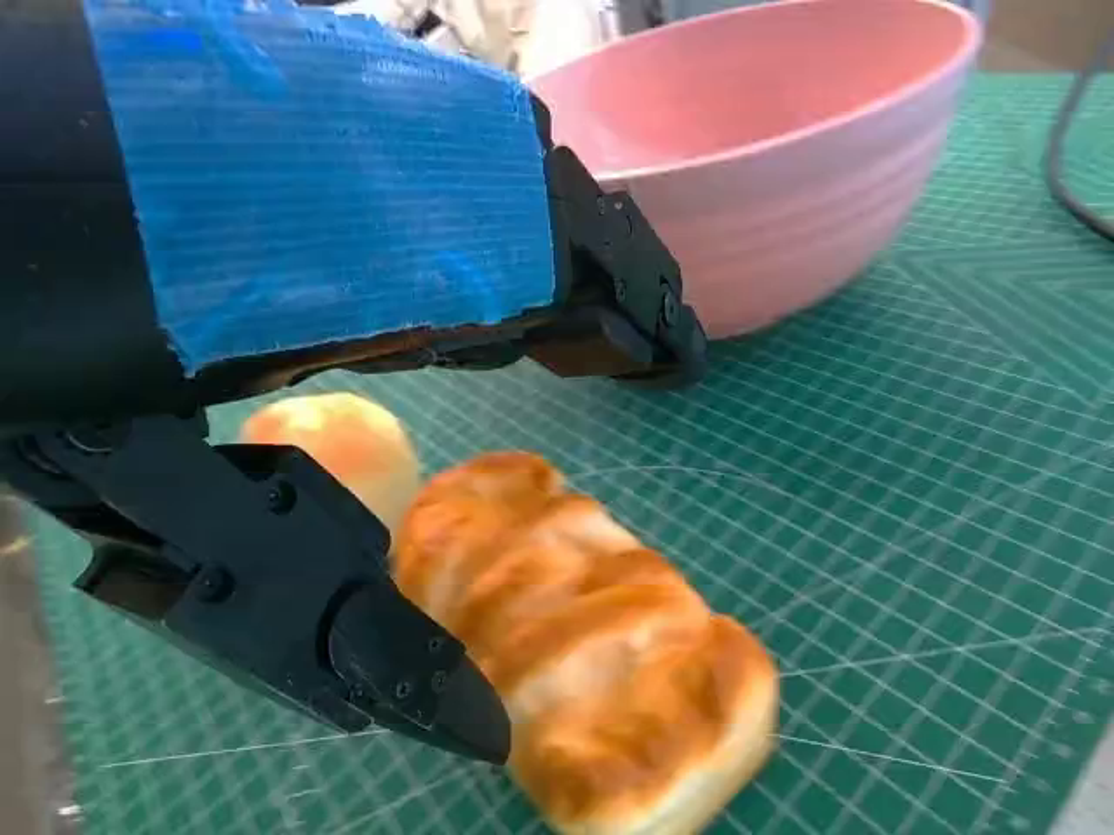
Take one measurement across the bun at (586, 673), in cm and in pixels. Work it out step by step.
Physical size ≈ 10.2 cm
Opposite edges: (405, 517), (729, 797)
Size in pixels = √((729 - 405)² + (797 - 517)²) = 428 px
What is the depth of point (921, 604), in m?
0.17
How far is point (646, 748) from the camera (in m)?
0.13
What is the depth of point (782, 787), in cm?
14.9
